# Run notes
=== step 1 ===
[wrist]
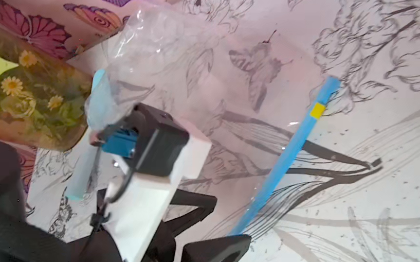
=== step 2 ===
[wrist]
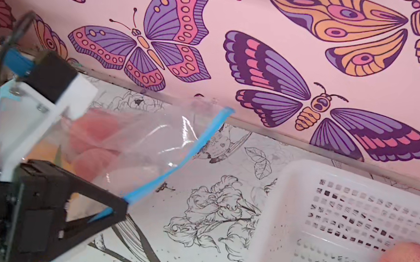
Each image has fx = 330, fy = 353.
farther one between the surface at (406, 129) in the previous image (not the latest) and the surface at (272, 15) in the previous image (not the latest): surface at (272, 15) in the previous image (not the latest)
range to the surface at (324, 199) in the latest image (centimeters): 41.3
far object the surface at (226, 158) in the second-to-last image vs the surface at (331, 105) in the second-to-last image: surface at (226, 158) in the second-to-last image
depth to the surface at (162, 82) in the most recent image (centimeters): 65.6
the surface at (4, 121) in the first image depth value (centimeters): 53.1
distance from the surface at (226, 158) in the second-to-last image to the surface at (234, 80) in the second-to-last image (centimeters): 9.1
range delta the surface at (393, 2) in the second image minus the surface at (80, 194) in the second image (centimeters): 11.9
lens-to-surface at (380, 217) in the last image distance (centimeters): 39.2
